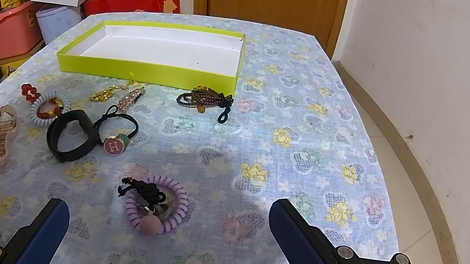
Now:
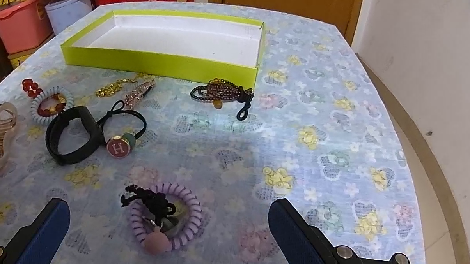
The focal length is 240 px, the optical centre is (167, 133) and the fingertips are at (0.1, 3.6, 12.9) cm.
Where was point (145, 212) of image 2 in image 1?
[139, 200]
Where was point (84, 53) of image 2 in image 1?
[78, 61]
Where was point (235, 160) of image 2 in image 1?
[216, 157]
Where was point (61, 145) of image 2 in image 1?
[60, 144]
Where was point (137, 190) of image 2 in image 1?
[132, 181]
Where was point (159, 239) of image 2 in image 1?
[152, 222]
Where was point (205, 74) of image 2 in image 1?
[190, 82]
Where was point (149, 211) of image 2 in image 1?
[143, 199]
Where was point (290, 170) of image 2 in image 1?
[265, 165]
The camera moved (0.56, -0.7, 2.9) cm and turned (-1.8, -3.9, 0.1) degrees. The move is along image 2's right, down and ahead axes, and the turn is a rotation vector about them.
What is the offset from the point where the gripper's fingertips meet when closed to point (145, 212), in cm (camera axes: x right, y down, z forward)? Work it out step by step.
Same point in image 1: (139, 200)
Lens distortion: small
With the camera's turn undone = (139, 200) rotated by (1.8, 3.9, -0.1) degrees = (156, 192)
Shift in y = 192 - 212 = -20 px
Pixels from centre = 192 - 133 = 59 px
Depth = (focal length * move down - pixels from centre * move ahead) / shift = (240 * (-0.7) - 59 * 2.9) / (-20) = (-168 - 171.1) / (-20) = -339.1 / (-20) = 17.0 cm
Right of the camera: about -1.6 cm
Down from the camera: about 5.8 cm
From the fingertips = (right, down, depth) - fingertips = (-1.6, 5.8, 17.0) - (0.1, 3.6, 12.9) = (-1.7, 2.2, 4.1) cm
Between the fingers? no
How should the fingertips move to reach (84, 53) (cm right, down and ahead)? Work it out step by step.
Same point in image 1: (78, 61)
Lens distortion: large, but it has little effect on this depth
With the camera's turn undone = (78, 61) rotated by (1.8, 3.9, -0.1) degrees = (95, 55)
Shift in x = 95 - 84 = 11 px
Pixels from centre = 95 - 167 = -72 px
Depth = (focal length * move right - pixels from centre * move ahead) / shift = (240 * 0.56 - (-72) * 2.9) / 11 = (134.4 - (-208.8)) / 11 = 343.2 / 11 = 31.2 cm
Right of the camera: about -11.8 cm
Down from the camera: about -11.2 cm
From the fingertips = (right, down, depth) - fingertips = (-11.8, -11.2, 31.2) - (0.1, 3.6, 12.9) = (-11.9, -14.8, 18.3) cm
Between the fingers? no
